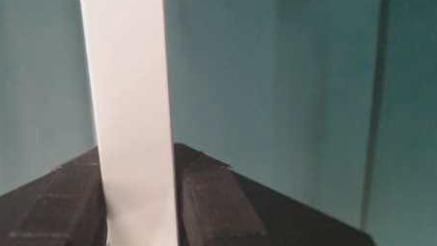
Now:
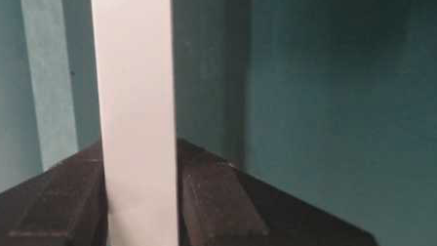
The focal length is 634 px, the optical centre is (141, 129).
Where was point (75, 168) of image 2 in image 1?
on the gripper
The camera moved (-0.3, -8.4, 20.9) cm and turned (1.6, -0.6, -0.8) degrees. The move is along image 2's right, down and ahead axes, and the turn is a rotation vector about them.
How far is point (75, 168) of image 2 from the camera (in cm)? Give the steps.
Match in image 1: it moves with the camera, so can't triangulate
Depth ≈ 12.3 cm
